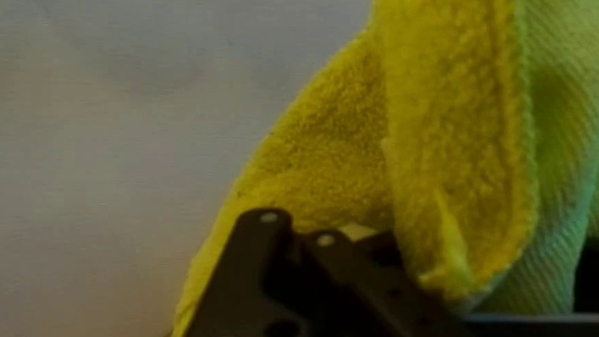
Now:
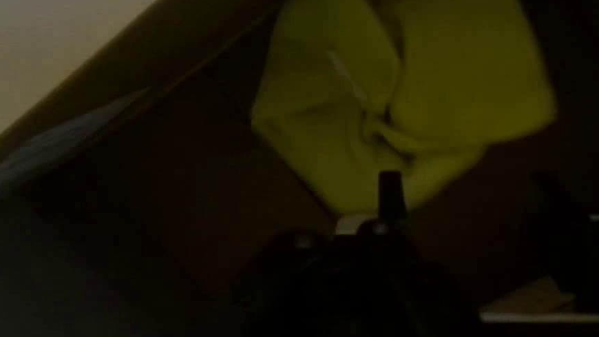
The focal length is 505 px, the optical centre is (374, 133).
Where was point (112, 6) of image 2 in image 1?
[76, 311]
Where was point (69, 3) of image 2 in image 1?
[29, 312]
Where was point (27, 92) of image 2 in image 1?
out of view
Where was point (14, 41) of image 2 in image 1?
out of view
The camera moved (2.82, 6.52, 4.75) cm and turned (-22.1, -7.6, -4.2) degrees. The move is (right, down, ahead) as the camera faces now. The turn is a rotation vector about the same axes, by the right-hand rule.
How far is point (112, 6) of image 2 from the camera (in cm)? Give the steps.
Same point in image 1: (76, 311)
Lens distortion: small
Without the rotation = (76, 311) rotated by (22.1, 7.6, 4.2) degrees = (168, 87)
Parallax in y = 87 − 6 = 81 px
Pixels from centre = 87 − 133 = -46 px
Depth = (focal length × move down − pixels from centre × move ahead) ÷ parallax = (505 × 6.52 − (-46) × 4.75) ÷ 81 = (3292.6 − (-218.5)) ÷ 81 = 3511.1 ÷ 81 = 43.3 cm
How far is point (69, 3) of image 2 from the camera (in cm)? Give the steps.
Same point in image 1: (29, 312)
Lens distortion: small
Without the rotation = (29, 312) rotated by (22.1, 7.6, 4.2) degrees = (129, 85)
Parallax in y = 85 − 3 = 82 px
Pixels from centre = 85 − 133 = -48 px
Depth = (focal length × move down − pixels from centre × move ahead) ÷ parallax = (505 × 6.52 − (-48) × 4.75) ÷ 82 = (3292.6 − (-228)) ÷ 82 = 3520.6 ÷ 82 = 42.9 cm
